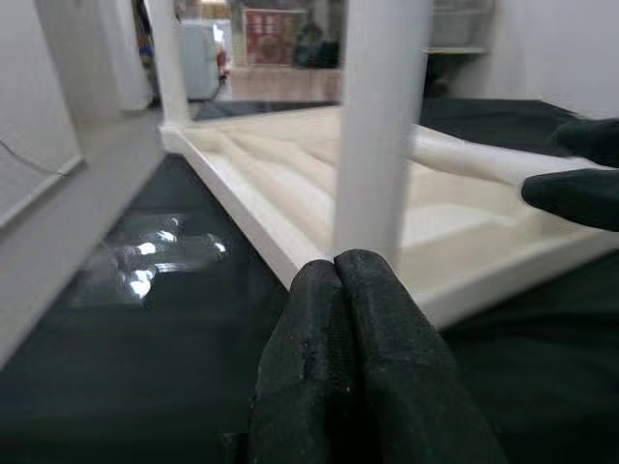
[request] What is the distance between the camera and the spot at (374, 94) in centimetres?
[reply] 16.5 cm
[request] What is the direct line distance between the spot at (202, 261) and the spot at (559, 400) in centimetres?
[reply] 24.2 cm
[request] For the log: distance between the spot at (374, 94) and the spot at (192, 279) in centimetres?
[reply] 18.8 cm
[request] Identify whichever of the spot at (192, 279) and the spot at (567, 314) lies farther from the camera.
[reply] The spot at (192, 279)
[request] So how far away from us is the spot at (202, 261) in this picture in centimetres?
[reply] 30.4 cm
[request] Tell me how far into the scene the spot at (408, 307) sits, measured from the camera. Report lengths in centimetres.
[reply] 7.0 cm
